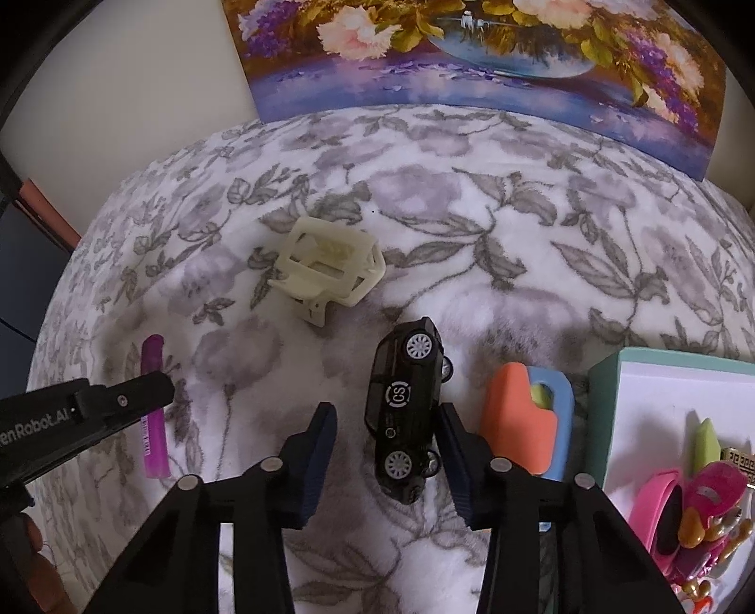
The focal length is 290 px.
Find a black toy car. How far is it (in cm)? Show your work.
Location: (408, 406)
Edges: (365, 404), (434, 413)
Size in pixels = √((434 − 365)² + (413 − 404)²) = 70 px
True size ≈ 2.6 cm
Distance = focal length × true size / size in pixels = 290 × 2.6 / 70 = 10.8 cm
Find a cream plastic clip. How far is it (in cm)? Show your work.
Location: (328, 267)
Edges: (292, 297), (359, 229)
Size in pixels = √((359 − 292)² + (297 − 229)²) = 95 px
True size ≈ 4.7 cm
Distance = focal length × true size / size in pixels = 290 × 4.7 / 95 = 14.3 cm
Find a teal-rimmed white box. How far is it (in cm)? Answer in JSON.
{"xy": [609, 373], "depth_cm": 9.3}
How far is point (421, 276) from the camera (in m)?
0.153
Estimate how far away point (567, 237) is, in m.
0.148
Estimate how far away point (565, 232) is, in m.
0.150
